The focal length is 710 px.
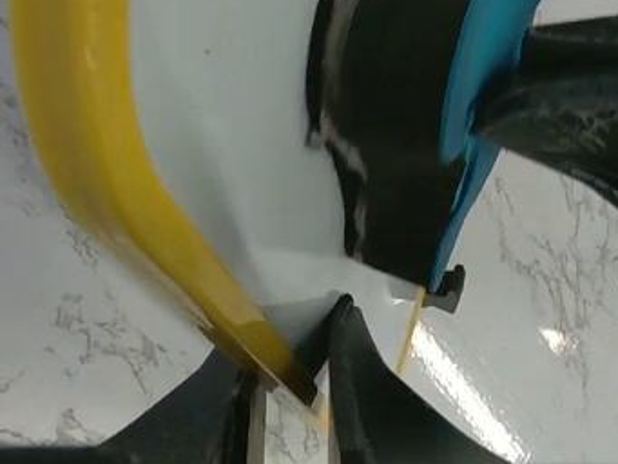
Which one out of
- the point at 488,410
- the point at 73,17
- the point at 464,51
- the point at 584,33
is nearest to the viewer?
the point at 73,17

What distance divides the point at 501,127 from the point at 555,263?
0.341m

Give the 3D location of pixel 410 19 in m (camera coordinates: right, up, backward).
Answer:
(0.012, 0.025, -0.084)

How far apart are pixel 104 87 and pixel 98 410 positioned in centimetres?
20.7

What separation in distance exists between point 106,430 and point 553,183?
302 mm

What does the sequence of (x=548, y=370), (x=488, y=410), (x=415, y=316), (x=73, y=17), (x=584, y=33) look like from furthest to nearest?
(x=548, y=370) > (x=488, y=410) > (x=415, y=316) > (x=584, y=33) > (x=73, y=17)

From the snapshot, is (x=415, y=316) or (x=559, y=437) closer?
(x=415, y=316)

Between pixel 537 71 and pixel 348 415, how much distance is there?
0.191 feet

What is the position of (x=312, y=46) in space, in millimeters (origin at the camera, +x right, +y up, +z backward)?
(0, 24, -91)

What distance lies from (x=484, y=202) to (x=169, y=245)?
0.334 meters

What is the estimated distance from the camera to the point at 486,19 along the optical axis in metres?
0.086

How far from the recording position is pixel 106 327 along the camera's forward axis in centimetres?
24.0

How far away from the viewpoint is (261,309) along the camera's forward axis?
0.098 meters

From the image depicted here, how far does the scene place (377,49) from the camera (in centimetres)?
8.6

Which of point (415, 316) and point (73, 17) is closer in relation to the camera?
point (73, 17)

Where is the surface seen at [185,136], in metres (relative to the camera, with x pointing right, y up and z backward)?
(-0.011, 0.009, -0.065)

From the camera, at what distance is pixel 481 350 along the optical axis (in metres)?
0.373

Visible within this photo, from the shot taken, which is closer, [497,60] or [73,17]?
[73,17]

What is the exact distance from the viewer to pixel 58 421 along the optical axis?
0.747ft

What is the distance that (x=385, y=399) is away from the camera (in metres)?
0.100

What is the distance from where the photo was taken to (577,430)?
1.409ft

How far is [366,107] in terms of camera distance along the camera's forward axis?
3.55 inches
